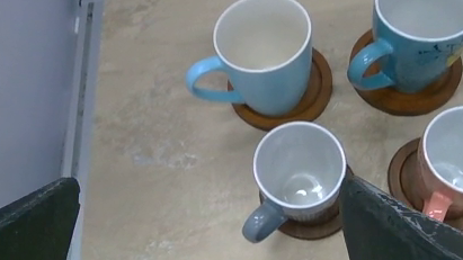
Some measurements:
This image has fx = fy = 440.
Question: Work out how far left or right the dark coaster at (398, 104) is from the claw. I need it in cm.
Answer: Should be 17.2 cm right.

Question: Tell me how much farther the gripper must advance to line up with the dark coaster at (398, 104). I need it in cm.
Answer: 21.2 cm.

